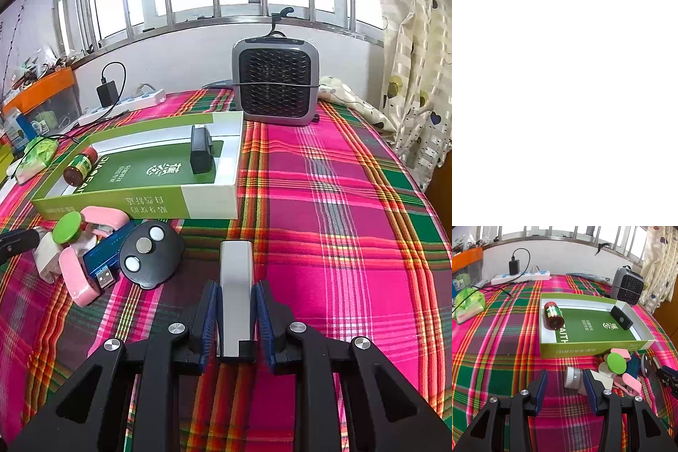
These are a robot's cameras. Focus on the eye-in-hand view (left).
camera to the plaid tablecloth at pixel 340,243 distance pls
Use millimeters. Format: JSON

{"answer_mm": 141}

Let me know the depth of the black round remote at pixel 151,255. Use millimeters. Format: JSON

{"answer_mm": 131}

Is the silver block at pixel 236,278 less than 70 mm away from where the picture was taken? Format: JSON

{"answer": false}

Estimate the distance that separates point 371,166 and the green tray at pixel 152,206. Use millimeters. Format: JSON

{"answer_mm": 238}

How far does the silver block at pixel 236,278 sit from point 347,320? Use millimeters. Format: JSON

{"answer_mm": 74}

